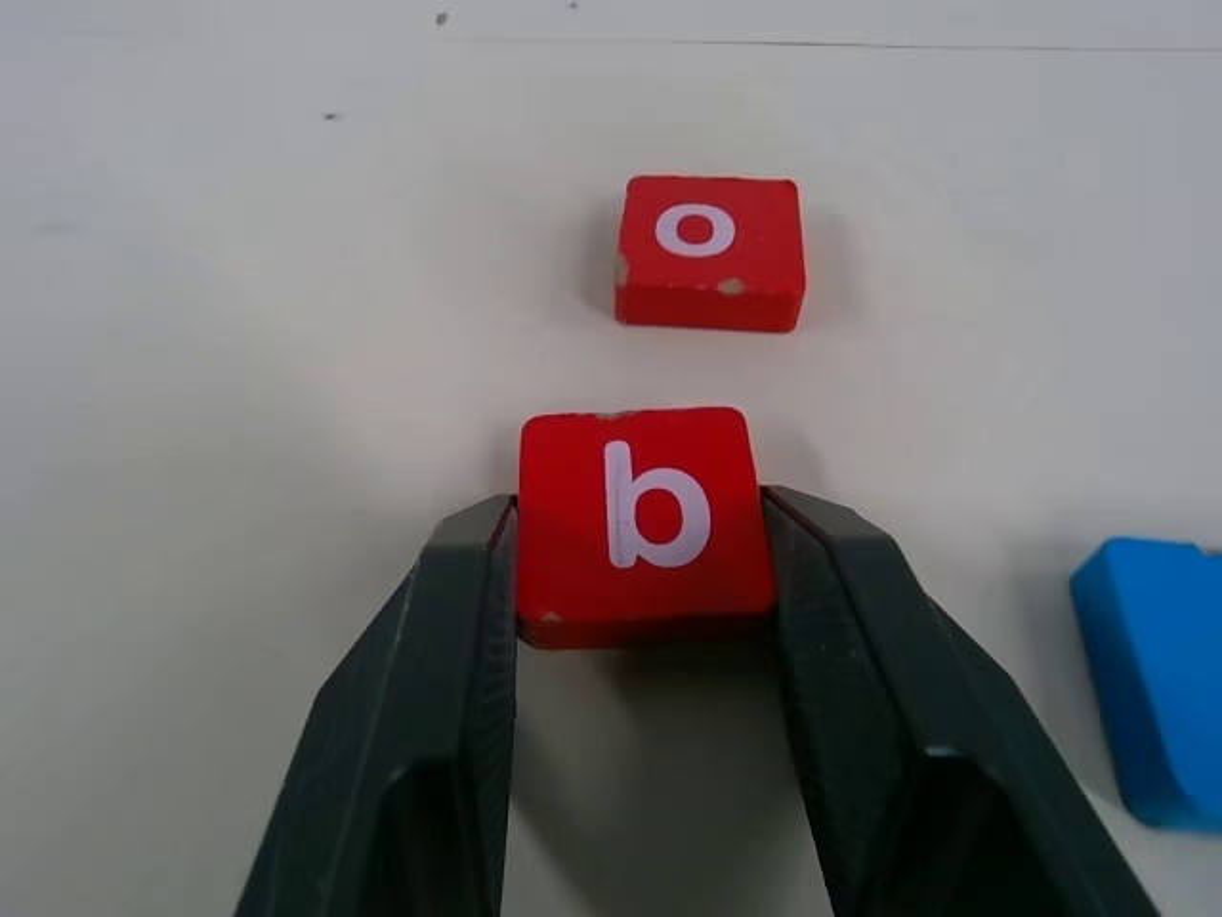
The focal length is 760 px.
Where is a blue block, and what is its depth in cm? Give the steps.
Location: (1156, 648)
Endpoints: (1146, 539), (1146, 824)
Size in pixels = 824 - 539 = 285 px
Actual size: about 3.4 cm
Depth = focal length * actual size / size in pixels = 760 * 3.4 / 285 = 9.1 cm
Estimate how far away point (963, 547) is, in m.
0.110
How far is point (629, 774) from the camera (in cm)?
9.6
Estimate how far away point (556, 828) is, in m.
0.091
